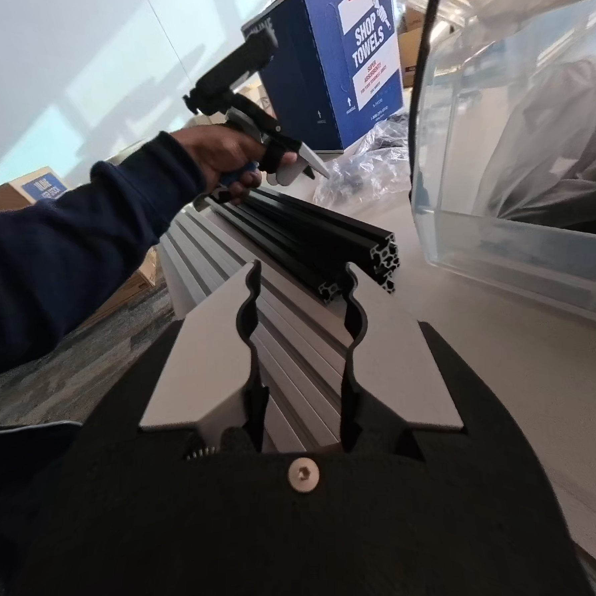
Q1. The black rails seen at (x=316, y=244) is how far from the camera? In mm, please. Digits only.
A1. 323

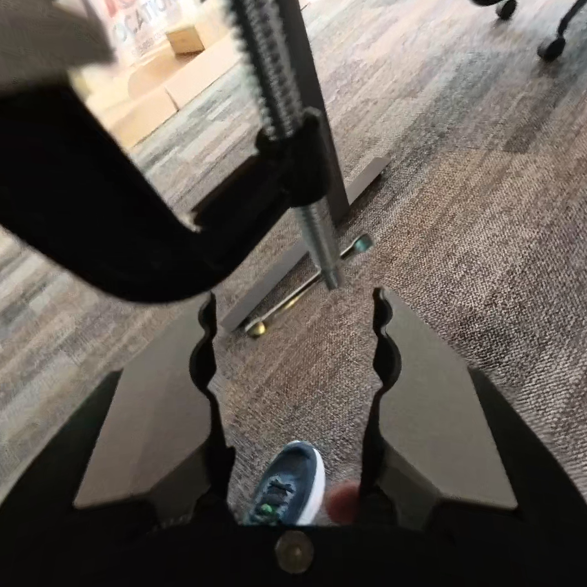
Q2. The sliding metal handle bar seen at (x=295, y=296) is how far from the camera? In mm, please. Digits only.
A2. 876

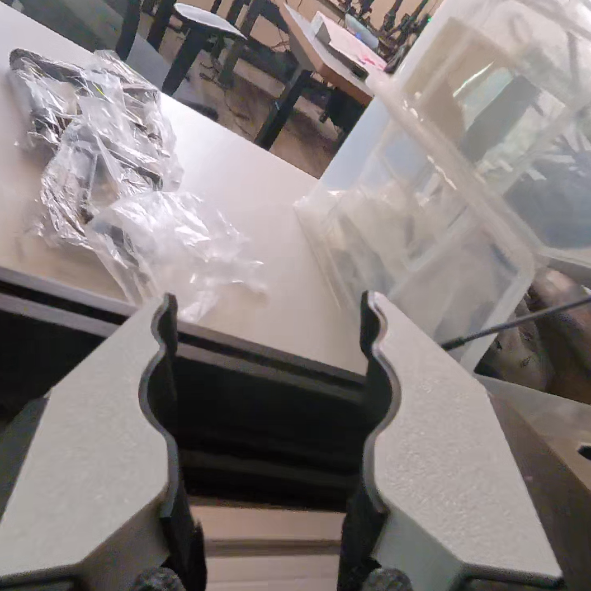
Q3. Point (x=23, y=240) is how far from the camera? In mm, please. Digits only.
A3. 307

